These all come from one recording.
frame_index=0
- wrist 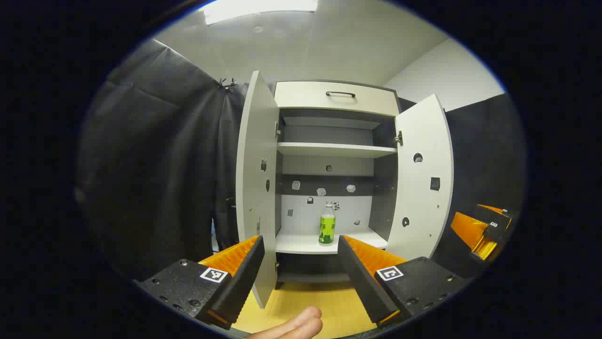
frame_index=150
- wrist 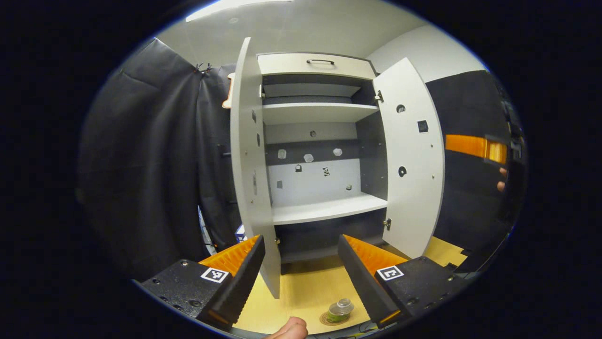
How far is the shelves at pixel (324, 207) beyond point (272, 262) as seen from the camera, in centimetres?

roughly 29.8 centimetres

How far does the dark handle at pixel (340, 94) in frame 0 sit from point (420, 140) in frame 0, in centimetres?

roughly 34.5 centimetres

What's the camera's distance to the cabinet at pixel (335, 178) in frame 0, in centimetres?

roughly 76.4 centimetres

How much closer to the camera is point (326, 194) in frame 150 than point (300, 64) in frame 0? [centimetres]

62.9 centimetres

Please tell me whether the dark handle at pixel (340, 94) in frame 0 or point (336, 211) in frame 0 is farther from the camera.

point (336, 211) in frame 0

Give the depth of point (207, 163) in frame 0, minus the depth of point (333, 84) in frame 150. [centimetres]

16.7 centimetres

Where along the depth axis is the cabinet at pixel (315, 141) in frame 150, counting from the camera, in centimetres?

roughly 76.2 centimetres

